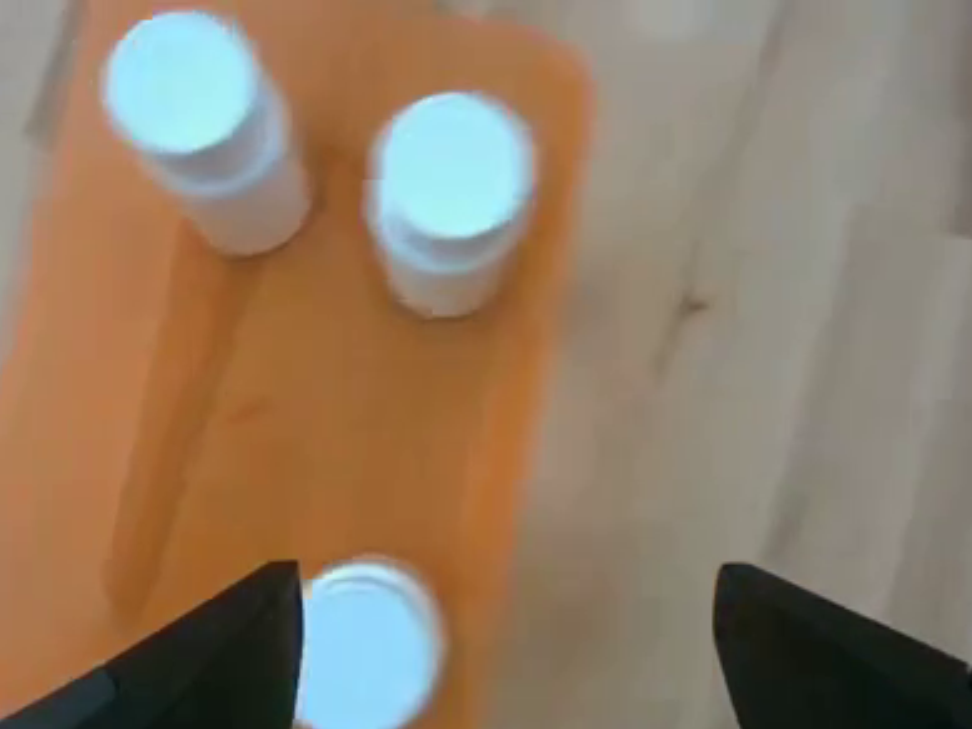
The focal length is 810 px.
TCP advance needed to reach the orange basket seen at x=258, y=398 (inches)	6.0
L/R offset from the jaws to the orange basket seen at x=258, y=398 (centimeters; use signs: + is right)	-6.8
